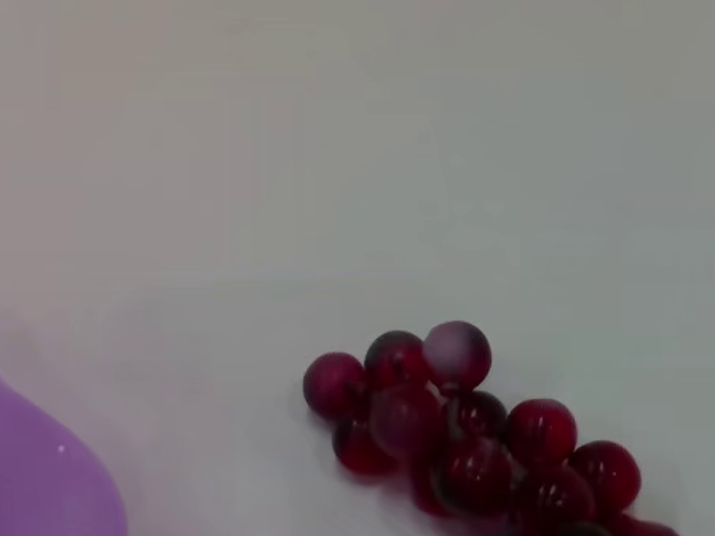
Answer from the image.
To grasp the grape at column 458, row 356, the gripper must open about 1.9 centimeters.
